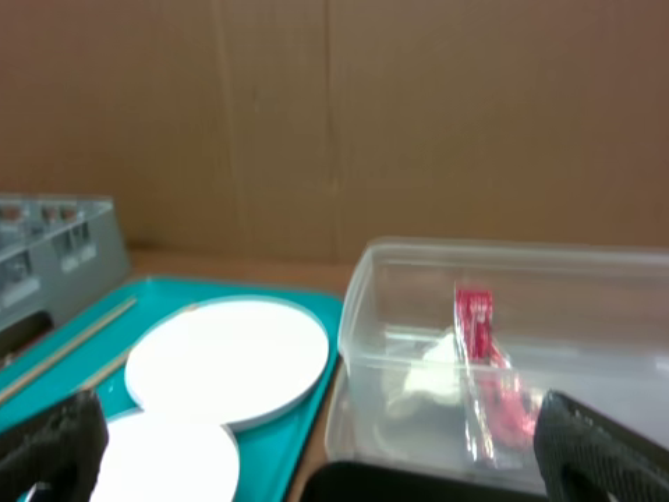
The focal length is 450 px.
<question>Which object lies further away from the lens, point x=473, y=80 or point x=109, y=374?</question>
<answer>point x=473, y=80</answer>
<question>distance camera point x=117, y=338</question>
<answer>47.9cm</answer>
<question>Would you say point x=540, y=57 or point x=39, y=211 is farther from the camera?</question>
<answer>point x=39, y=211</answer>
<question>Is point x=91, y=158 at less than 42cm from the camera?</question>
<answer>no</answer>
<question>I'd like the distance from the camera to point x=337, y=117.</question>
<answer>57.3cm</answer>
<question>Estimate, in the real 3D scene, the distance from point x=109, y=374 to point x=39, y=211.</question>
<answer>35.8cm</answer>
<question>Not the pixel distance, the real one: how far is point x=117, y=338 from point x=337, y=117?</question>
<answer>36.7cm</answer>
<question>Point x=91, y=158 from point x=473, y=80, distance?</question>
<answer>56.2cm</answer>
